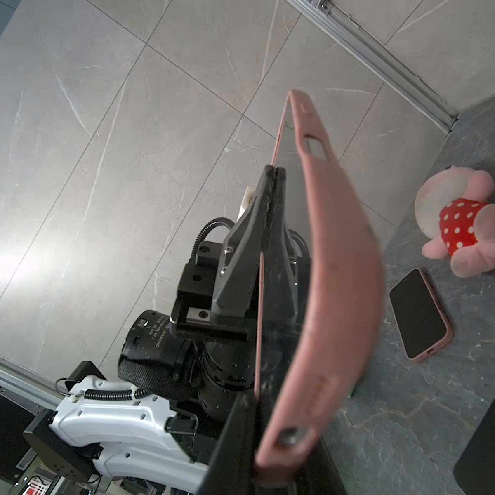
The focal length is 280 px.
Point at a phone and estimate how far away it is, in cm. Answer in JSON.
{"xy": [421, 320], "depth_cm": 41.0}
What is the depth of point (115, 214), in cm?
61.7
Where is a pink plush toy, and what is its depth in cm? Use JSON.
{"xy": [474, 231], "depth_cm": 33.2}
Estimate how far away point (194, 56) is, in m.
0.623
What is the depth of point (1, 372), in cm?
58.0
